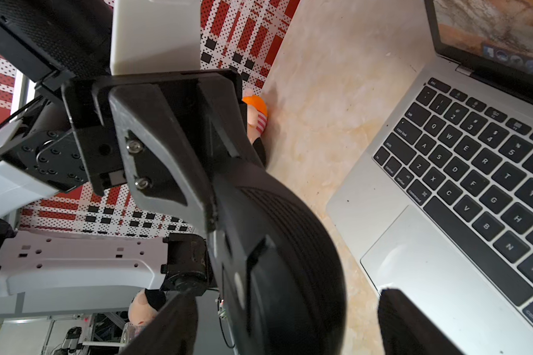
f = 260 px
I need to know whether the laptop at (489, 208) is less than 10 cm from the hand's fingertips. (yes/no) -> no
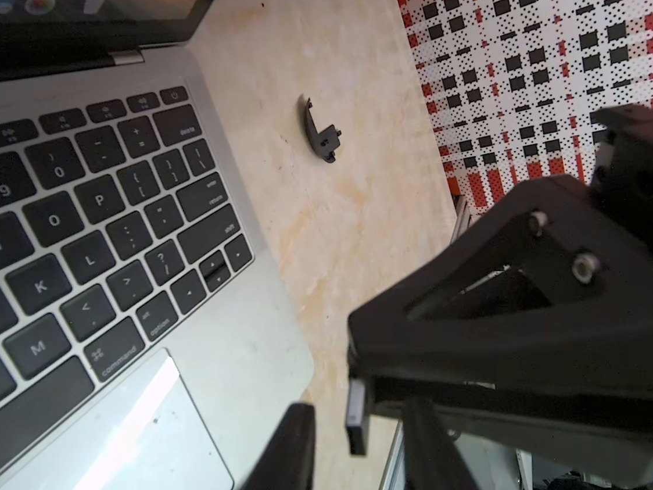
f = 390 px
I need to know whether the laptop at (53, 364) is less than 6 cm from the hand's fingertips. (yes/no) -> no
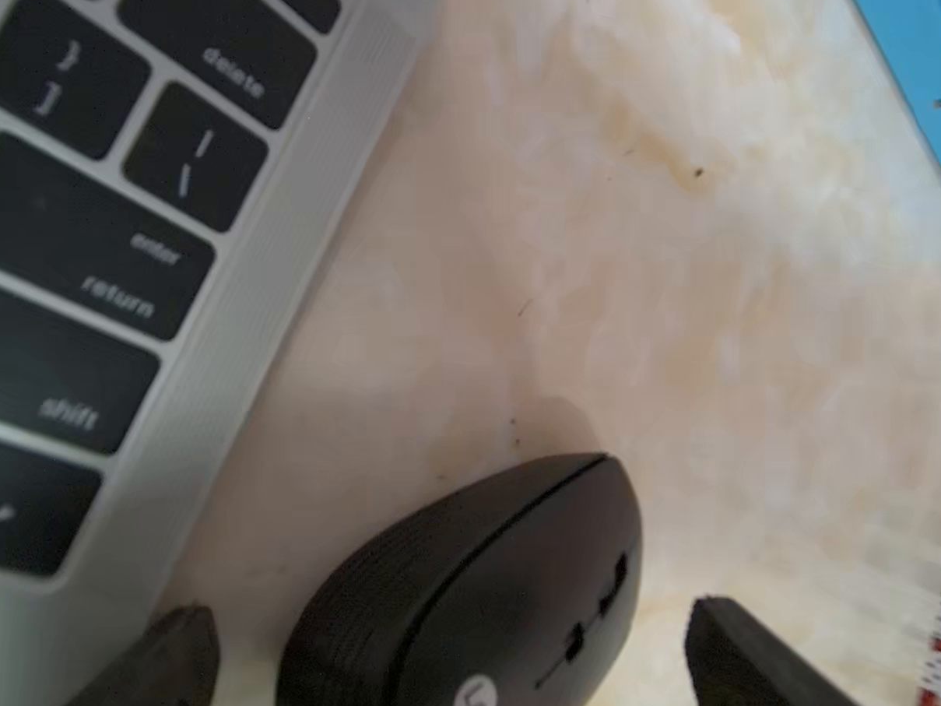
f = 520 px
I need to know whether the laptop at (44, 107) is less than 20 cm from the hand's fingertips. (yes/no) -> yes
